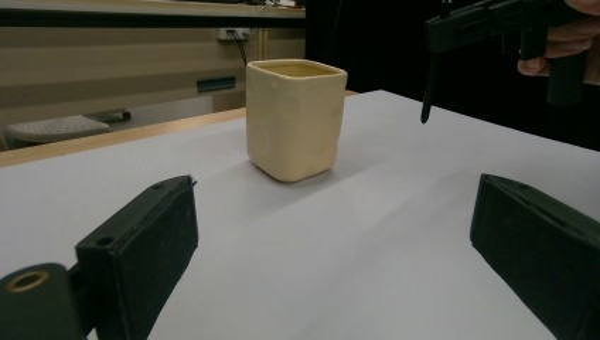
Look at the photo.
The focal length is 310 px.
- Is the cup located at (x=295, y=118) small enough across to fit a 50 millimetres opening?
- no
